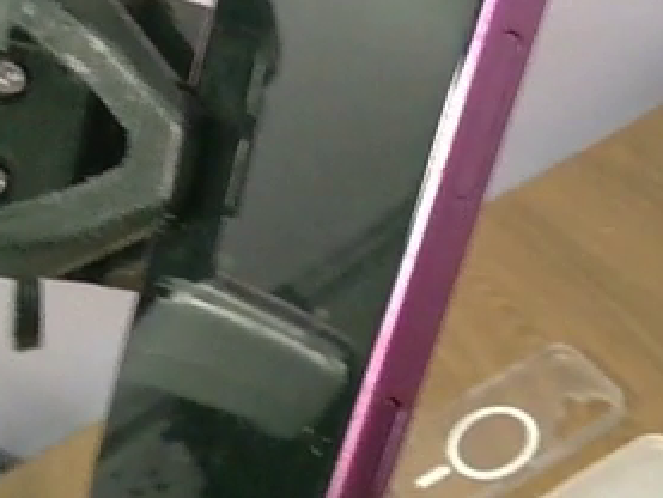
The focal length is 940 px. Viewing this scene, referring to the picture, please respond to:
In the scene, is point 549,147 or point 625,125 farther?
point 549,147

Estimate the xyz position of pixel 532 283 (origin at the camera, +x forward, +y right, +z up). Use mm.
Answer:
(669, 142, -25)

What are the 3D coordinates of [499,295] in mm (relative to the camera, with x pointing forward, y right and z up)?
(673, 119, -33)

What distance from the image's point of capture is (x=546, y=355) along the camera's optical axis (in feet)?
2.000

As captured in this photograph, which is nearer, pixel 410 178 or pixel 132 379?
pixel 410 178

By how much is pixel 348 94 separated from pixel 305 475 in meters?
0.045

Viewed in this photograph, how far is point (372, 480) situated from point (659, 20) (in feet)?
2.586

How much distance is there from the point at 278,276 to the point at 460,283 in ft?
1.939

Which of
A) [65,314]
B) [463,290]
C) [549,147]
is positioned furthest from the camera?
[549,147]

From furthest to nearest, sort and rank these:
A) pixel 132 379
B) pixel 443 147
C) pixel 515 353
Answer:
pixel 515 353 > pixel 132 379 > pixel 443 147

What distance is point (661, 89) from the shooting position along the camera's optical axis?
841 millimetres

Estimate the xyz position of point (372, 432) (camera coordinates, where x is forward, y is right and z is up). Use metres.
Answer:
(0.102, 0.004, -0.020)

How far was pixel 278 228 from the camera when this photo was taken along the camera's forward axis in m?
0.120

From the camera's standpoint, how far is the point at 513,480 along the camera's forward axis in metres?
0.543

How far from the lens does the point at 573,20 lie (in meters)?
0.782

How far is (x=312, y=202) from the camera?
11.5cm

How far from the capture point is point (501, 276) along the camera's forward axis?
2.258 feet

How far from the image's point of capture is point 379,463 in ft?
0.340

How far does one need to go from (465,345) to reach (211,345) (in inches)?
20.93

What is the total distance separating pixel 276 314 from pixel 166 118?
1.78 inches

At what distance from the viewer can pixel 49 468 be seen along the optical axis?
71.5 cm

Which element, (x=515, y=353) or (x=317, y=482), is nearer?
(x=317, y=482)
